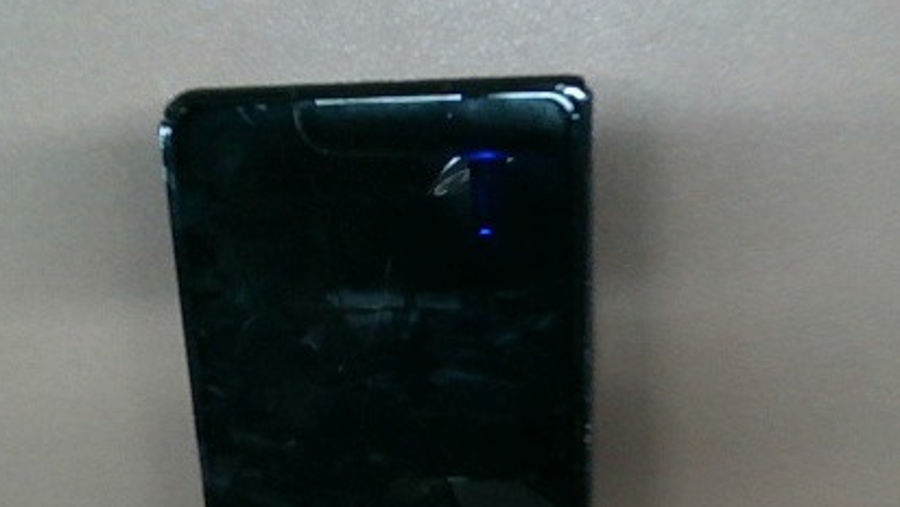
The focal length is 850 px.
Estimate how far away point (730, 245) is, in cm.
15.1
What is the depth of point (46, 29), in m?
0.143
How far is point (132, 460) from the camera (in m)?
0.166
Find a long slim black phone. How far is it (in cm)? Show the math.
Location: (385, 433)
Edge pixels: (202, 464), (591, 460)
Apparent span = √((591 - 202)² + (464 - 460)²) = 389 px
Real span ≈ 6.6 cm
Distance = focal length × real span / apparent span = 850 × 6.6 / 389 = 14.4 cm
